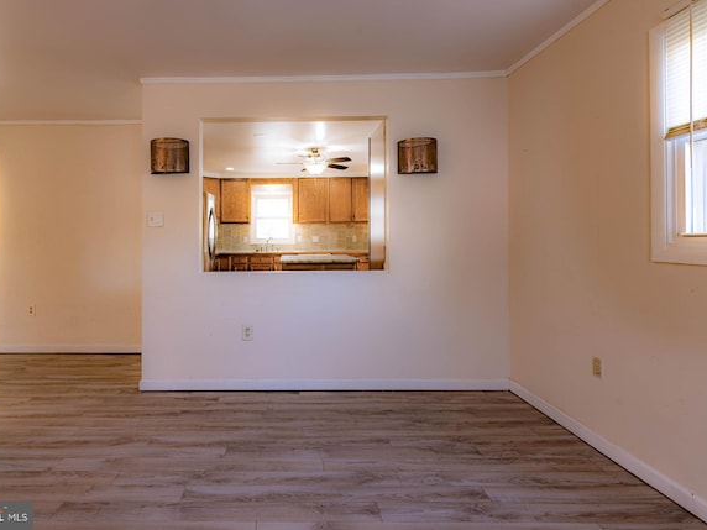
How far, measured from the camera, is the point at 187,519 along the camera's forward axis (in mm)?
1721

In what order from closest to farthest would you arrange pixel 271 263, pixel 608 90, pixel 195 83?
1. pixel 608 90
2. pixel 195 83
3. pixel 271 263

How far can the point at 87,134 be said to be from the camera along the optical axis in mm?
4450

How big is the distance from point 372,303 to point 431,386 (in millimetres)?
770

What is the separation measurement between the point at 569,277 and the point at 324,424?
1.71 metres

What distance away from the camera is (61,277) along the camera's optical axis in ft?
14.7

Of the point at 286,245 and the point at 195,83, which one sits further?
the point at 286,245

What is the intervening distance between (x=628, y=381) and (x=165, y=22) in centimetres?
314

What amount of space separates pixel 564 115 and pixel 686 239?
44.8 inches

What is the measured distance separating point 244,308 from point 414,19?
2258 mm

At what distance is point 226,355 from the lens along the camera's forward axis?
3353mm

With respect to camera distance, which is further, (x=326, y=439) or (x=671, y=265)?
(x=326, y=439)

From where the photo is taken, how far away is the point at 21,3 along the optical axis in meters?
2.29

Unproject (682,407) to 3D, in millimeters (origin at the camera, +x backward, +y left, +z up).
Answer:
(-1868, -1365, -590)

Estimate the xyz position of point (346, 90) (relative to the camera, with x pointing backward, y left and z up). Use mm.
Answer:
(-3355, 54, 1325)

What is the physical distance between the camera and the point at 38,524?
167 centimetres

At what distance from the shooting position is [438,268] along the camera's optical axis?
336 centimetres

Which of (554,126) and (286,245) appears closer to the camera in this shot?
(554,126)

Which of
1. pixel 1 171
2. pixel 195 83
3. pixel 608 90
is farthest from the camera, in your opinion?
pixel 1 171

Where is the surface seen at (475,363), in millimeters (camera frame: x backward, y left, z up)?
(-3377, -922, -751)

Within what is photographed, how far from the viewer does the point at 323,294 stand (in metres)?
3.37

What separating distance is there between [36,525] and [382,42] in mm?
3007

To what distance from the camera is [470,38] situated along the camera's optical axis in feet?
9.16
